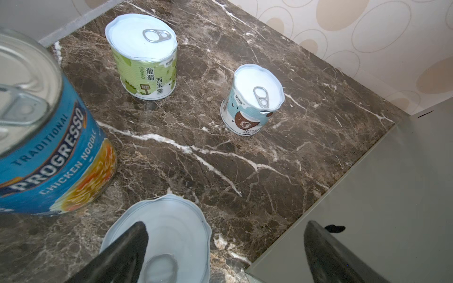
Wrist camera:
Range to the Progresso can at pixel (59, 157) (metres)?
0.092 metres
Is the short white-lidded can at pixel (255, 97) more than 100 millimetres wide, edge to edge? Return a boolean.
False
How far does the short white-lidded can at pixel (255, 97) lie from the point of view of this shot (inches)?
8.0 inches
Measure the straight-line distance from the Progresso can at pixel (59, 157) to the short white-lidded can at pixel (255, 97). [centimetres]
18.5 centimetres
